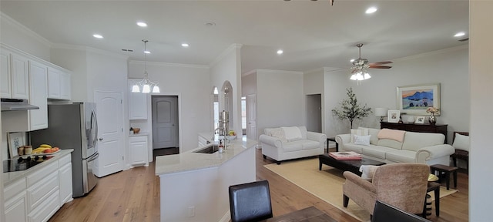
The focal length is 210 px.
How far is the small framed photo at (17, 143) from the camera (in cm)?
309.6
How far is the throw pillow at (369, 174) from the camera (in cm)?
284.2
